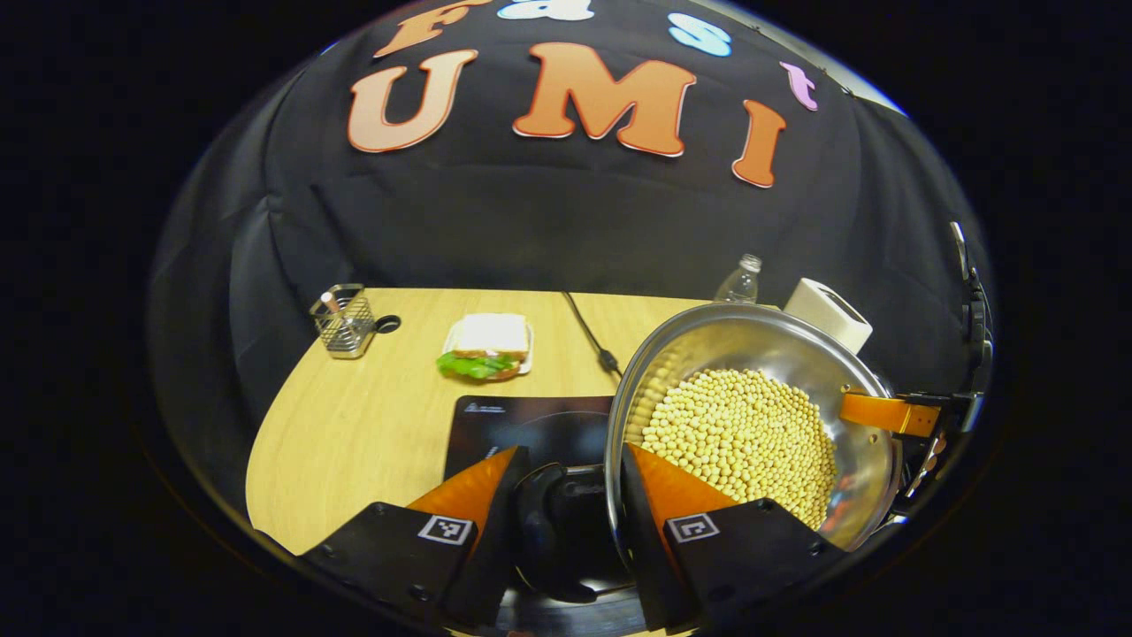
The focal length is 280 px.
To place the shiny round steel pot at [721, 334] at the sandwich, the robot would have to move it horizontally to the left in the image.
the depth move for the shiny round steel pot at [721, 334] to reach the sandwich, relative to the camera, is farther
